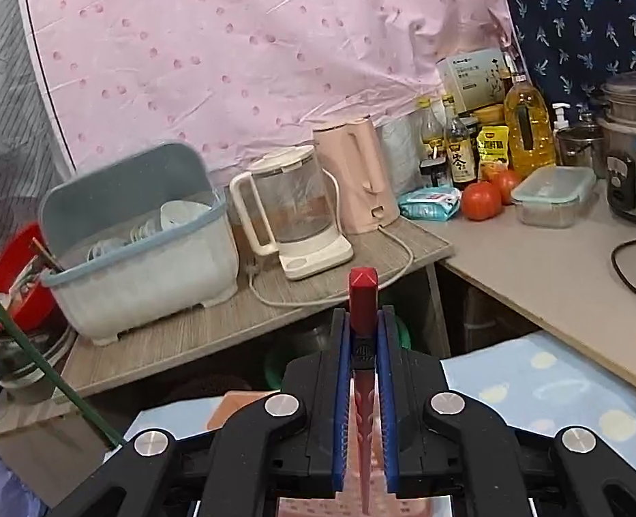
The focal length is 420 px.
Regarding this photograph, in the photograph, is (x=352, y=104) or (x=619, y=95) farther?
(x=352, y=104)

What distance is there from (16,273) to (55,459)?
1.568ft

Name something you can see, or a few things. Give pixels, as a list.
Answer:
- pink perforated utensil holder [356, 507]
- red chopstick [364, 415]

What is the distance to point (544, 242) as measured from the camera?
698 mm

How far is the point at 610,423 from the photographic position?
0.364 meters

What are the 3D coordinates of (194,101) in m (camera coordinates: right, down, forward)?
(-0.296, -0.356, 0.912)

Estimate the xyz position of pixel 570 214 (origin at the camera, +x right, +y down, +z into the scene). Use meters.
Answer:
(0.477, -0.076, 0.698)

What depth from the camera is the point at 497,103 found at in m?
1.102

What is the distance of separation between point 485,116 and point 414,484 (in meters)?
1.174

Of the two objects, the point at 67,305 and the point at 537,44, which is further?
the point at 537,44

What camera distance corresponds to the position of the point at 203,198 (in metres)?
0.881

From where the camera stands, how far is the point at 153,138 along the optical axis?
0.914 m

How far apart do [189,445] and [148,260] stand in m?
0.712

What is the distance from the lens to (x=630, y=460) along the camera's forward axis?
310 mm

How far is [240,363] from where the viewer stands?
1.012 meters

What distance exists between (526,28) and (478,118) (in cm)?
33.7

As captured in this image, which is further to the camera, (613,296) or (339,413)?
(613,296)

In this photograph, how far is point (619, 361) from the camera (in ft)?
1.301
